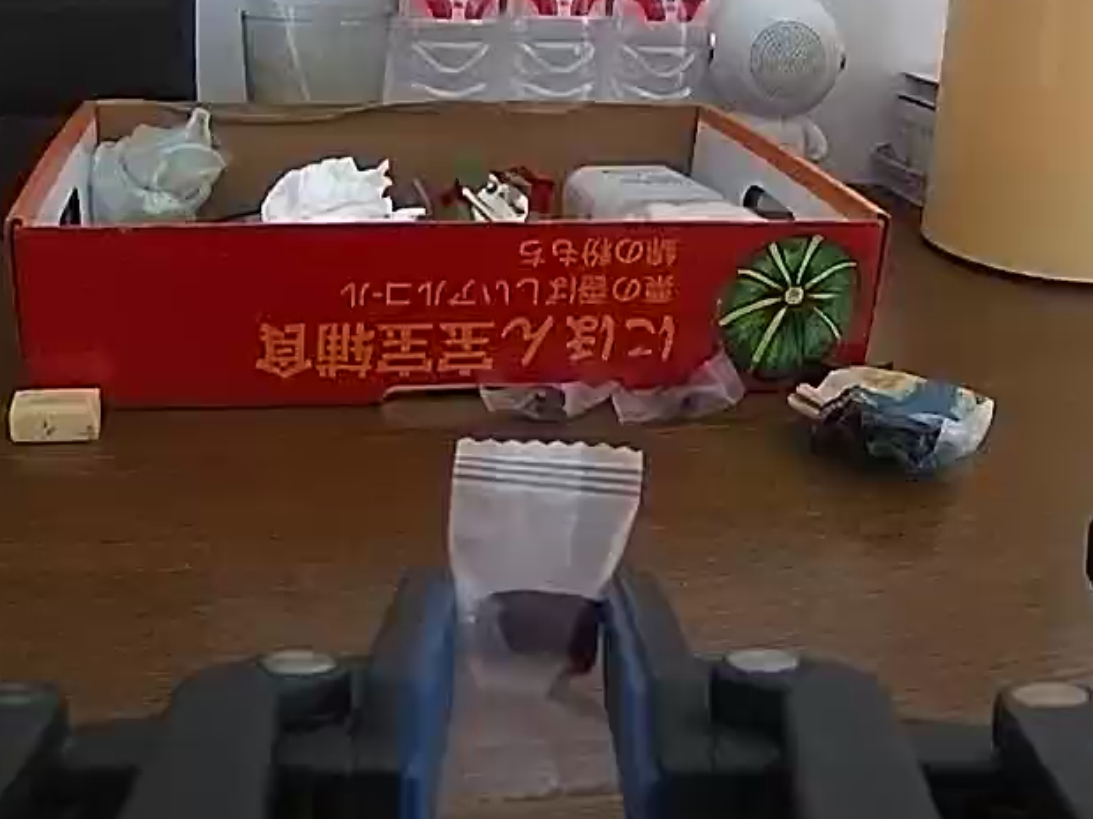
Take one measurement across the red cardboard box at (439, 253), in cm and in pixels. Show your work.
True size ≈ 32.0 cm
Endpoints: (9, 253), (880, 253)
Size in the image = 880 − 9 = 871 px
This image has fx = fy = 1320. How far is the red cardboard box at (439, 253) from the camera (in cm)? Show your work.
Depth = focal length × true size / size in the image = 1320 × 32.0 / 871 = 48.5 cm
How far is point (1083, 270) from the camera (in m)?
0.66
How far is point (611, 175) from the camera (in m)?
0.64
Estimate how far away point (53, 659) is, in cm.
31.4
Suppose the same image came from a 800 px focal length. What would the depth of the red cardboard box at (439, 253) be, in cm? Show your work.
Depth = focal length × true size / size in the image = 800 × 32.0 / 871 = 29.4 cm
